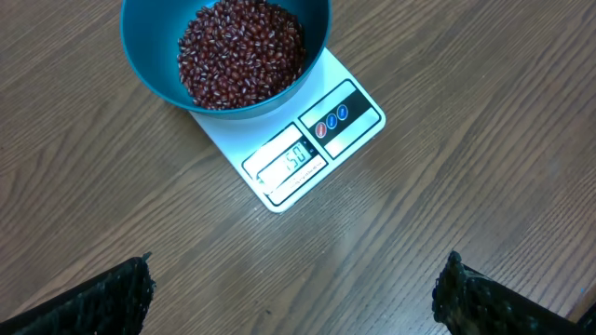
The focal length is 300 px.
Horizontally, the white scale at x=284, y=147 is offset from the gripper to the left.
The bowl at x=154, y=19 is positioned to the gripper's left.
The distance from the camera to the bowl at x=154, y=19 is 26.6 centimeters.
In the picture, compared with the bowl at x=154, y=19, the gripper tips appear lower.
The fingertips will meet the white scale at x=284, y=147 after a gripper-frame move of 1.4 centimeters to the left, 4.1 centimeters down and 20.7 centimeters forward.
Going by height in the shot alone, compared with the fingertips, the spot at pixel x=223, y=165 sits higher.
